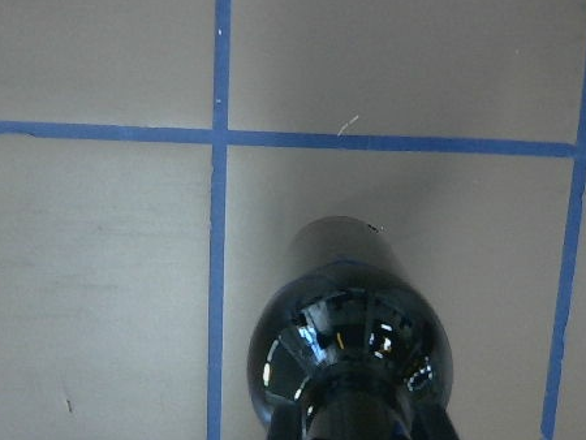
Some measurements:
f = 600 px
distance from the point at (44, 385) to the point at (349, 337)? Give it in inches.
12.6 in
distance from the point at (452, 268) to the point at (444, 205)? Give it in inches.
1.8 in
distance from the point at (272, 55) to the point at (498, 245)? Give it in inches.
7.8 in
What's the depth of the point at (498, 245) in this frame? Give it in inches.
16.1 in
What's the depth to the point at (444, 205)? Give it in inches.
15.9 in
